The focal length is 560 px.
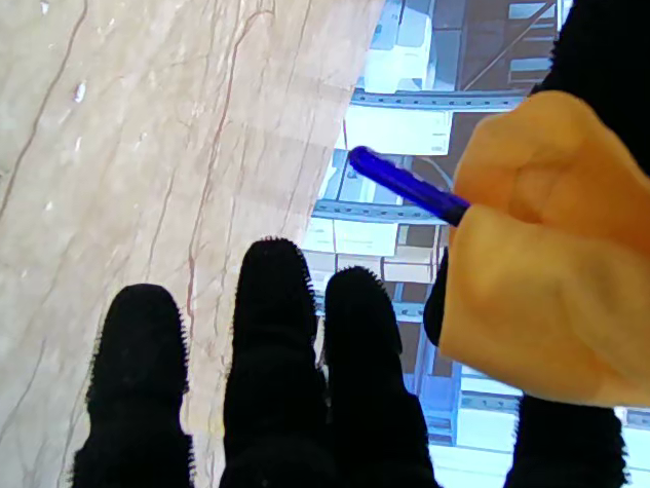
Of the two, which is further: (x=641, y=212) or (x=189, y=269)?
(x=189, y=269)

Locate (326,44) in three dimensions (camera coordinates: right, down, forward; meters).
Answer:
(0.003, -0.178, 0.501)

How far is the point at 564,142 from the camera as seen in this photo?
9.0 centimetres

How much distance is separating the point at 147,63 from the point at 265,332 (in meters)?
0.180

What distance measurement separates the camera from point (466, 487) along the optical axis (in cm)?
39.3

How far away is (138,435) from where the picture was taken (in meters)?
0.109

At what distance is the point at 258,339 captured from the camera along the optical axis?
0.398 feet

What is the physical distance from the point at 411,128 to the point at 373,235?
137mm

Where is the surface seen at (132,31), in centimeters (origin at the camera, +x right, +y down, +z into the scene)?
(-8.0, -9.0, 24.4)

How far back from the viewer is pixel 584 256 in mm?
87

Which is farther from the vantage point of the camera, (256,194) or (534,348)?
(256,194)

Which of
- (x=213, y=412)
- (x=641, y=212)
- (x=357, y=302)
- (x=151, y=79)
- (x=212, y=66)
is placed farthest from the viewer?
(x=213, y=412)

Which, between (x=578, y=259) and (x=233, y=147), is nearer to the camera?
(x=578, y=259)

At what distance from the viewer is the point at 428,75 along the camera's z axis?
2.035ft

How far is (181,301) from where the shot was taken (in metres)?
0.328

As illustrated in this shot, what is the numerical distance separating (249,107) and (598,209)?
1.010 ft

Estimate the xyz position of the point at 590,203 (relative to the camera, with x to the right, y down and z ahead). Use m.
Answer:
(0.044, -0.007, 0.089)

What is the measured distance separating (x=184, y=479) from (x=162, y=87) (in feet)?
0.685

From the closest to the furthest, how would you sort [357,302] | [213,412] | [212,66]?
[357,302] < [212,66] < [213,412]

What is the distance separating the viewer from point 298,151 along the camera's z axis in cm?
47.6

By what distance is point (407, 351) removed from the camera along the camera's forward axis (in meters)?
0.453

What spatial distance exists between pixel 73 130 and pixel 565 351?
0.198 meters

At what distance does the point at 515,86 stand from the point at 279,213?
30.6 centimetres
